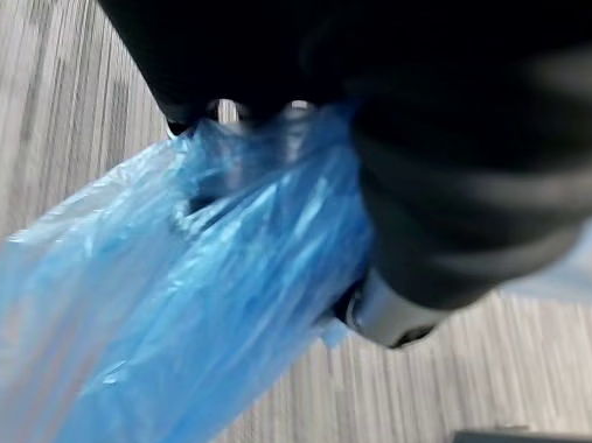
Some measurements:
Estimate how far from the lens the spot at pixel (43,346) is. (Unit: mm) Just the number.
77
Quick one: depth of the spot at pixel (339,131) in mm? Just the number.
92
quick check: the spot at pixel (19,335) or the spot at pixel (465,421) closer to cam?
spot at pixel (19,335)
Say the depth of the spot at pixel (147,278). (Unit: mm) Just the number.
84
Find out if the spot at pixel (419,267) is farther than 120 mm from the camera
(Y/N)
N
